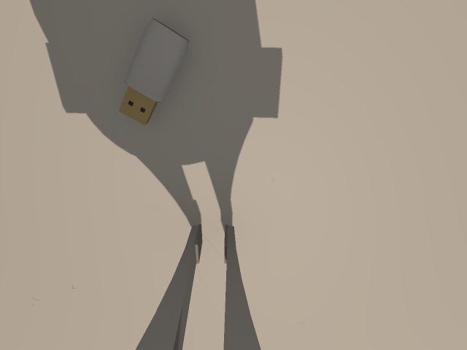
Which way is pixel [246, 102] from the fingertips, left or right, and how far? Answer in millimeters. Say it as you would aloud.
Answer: Right by sixteen millimetres
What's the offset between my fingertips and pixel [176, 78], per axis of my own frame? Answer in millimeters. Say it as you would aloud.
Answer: Left by thirteen millimetres, up by seventy-six millimetres and forward by six millimetres
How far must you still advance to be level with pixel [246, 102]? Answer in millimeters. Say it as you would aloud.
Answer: Five millimetres
